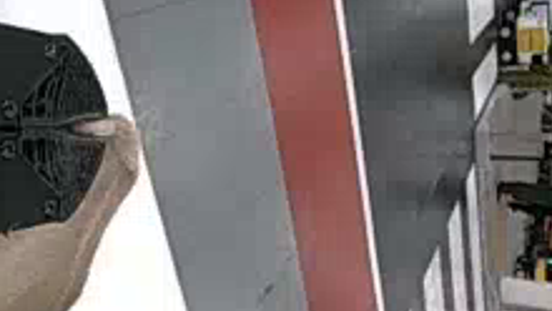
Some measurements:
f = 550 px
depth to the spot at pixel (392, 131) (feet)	12.5
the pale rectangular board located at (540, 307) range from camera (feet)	22.7
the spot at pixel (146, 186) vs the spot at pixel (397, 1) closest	spot at pixel (146, 186)
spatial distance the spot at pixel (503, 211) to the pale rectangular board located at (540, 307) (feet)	5.1
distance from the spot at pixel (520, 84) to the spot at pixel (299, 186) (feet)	21.6
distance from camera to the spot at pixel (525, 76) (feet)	26.2
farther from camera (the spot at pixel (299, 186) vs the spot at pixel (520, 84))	spot at pixel (520, 84)
